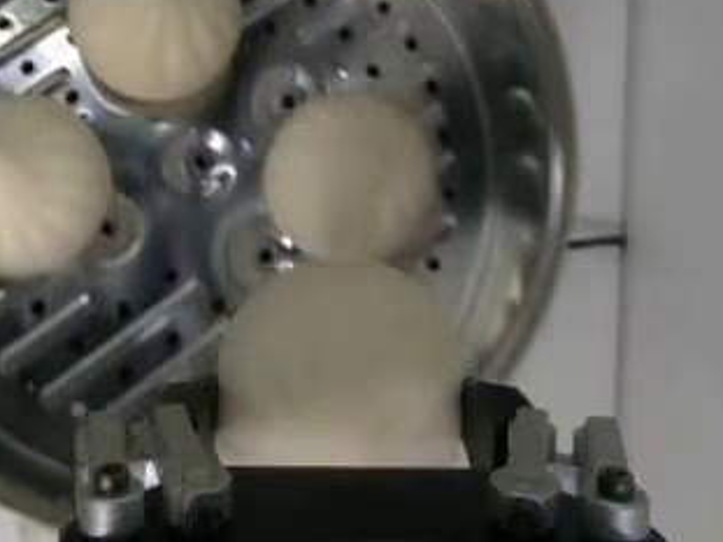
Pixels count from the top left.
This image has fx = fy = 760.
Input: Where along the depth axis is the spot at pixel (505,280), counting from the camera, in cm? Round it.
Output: 32
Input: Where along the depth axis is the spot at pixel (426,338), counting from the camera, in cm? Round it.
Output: 23
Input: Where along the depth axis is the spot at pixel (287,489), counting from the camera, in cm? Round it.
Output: 16
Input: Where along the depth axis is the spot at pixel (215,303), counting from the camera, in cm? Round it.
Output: 34
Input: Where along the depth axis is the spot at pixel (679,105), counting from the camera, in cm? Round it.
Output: 51
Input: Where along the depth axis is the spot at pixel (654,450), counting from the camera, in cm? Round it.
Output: 50
